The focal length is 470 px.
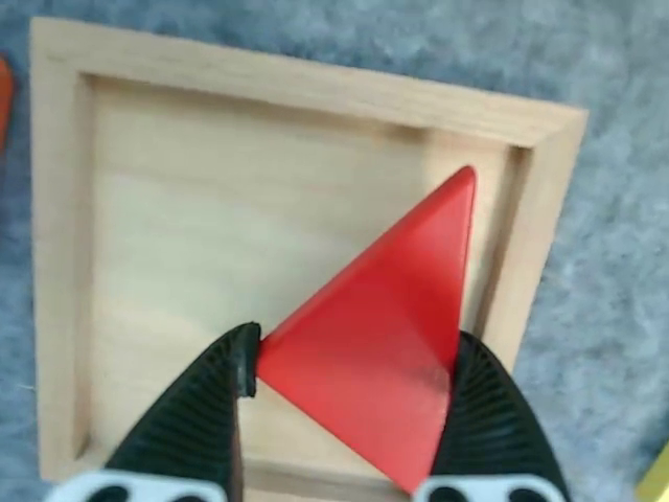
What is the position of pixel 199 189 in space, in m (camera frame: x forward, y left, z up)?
(0.116, 0.037, 0.015)

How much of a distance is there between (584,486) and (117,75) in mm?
162

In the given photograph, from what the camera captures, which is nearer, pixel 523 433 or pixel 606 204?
pixel 523 433

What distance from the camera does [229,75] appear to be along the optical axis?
0.336 ft

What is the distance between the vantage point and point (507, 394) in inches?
3.74

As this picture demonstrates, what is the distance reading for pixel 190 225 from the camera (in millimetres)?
119

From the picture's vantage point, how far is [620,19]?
0.106 meters

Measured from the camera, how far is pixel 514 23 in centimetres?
10.7

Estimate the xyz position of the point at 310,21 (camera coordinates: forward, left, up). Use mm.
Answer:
(108, 8, 52)

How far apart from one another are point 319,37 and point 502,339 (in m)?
0.085

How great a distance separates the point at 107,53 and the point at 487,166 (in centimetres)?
8.9

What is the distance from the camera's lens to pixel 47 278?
0.385ft

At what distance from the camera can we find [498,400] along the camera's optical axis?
0.309 feet

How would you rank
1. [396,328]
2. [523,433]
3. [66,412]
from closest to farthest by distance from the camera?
[523,433] → [396,328] → [66,412]

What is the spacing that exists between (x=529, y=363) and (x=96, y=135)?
4.86 inches

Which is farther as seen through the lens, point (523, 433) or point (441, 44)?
point (441, 44)

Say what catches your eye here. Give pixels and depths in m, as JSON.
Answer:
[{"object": "red triangle", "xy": [382, 314], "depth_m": 0.105}, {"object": "square wooden tray", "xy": [314, 89], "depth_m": 0.103}]

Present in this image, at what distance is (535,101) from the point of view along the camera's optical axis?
10.2cm
